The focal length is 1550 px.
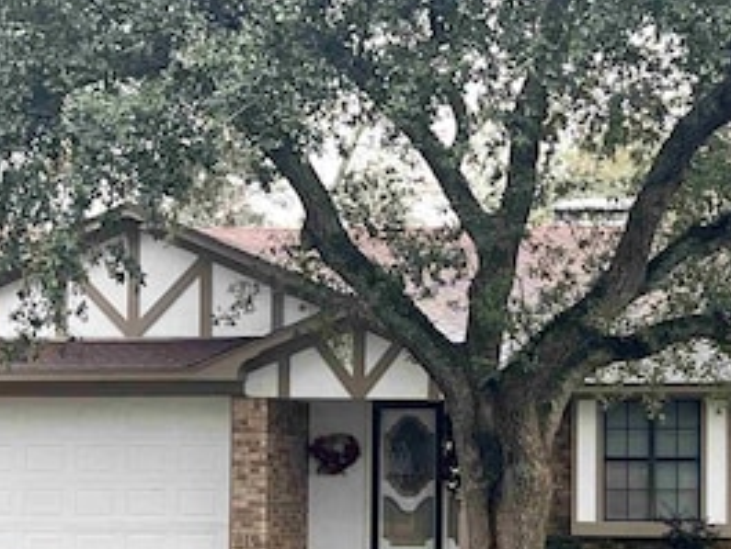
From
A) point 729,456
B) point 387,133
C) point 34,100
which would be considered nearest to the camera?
point 34,100

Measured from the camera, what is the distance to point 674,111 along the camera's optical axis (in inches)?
511

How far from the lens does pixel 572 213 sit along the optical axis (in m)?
16.3

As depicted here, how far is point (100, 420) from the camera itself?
18.4 meters

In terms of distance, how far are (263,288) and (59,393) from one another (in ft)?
8.70

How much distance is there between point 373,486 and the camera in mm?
18450

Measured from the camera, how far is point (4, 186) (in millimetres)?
11062

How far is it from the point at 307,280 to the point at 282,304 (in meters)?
4.16

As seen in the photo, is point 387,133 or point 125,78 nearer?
point 125,78

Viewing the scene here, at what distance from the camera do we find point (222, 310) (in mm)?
18562

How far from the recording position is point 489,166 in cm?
1402

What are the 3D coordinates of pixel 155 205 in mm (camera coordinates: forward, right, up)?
(11025, -1441, 472)

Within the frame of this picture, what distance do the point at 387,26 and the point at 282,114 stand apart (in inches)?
38.9

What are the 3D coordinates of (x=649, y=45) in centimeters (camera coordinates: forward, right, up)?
(1111, 205, 165)

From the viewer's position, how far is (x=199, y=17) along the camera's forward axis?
35.3ft

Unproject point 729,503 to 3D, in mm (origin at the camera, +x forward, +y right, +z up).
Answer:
(17063, 4102, -2583)

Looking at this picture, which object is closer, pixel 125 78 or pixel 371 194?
pixel 125 78

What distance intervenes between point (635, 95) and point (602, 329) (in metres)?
1.93

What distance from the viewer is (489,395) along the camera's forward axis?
13.2m

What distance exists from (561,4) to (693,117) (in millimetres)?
1963

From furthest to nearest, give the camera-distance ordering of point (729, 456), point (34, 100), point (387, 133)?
1. point (729, 456)
2. point (387, 133)
3. point (34, 100)

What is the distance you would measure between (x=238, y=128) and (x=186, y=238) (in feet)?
24.9
